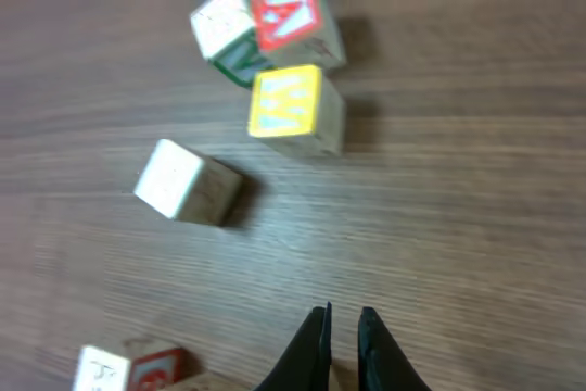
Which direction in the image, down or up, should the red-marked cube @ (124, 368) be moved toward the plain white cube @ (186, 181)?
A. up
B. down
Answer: A
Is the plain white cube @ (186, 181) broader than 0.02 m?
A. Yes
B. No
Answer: A
